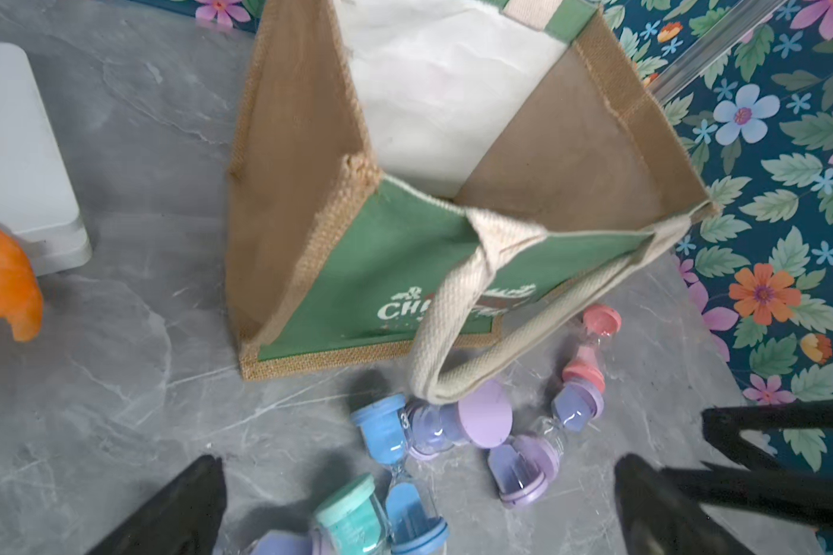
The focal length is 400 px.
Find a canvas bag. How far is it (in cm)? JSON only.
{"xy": [371, 269], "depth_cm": 18.7}
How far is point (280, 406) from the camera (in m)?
0.30
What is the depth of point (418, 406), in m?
0.33
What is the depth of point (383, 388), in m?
0.34
